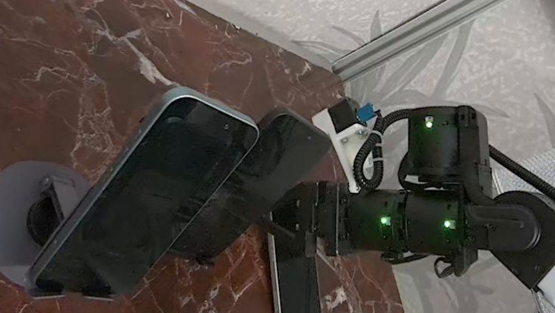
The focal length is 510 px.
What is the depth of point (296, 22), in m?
0.77
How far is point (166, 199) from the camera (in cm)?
30.6
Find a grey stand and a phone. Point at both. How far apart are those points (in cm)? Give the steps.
Grey stand: at (26, 180), depth ≈ 34.9 cm
Phone: at (193, 138), depth ≈ 28.5 cm
Offset across the image ≈ 13.0 cm
Depth offset = 34.9 - 28.5 = 6.4 cm
Straight-line distance = sqrt(offset across the image^2 + depth offset^2) = sqrt(13.0^2 + 6.4^2) = 14.5 cm
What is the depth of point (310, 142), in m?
0.39
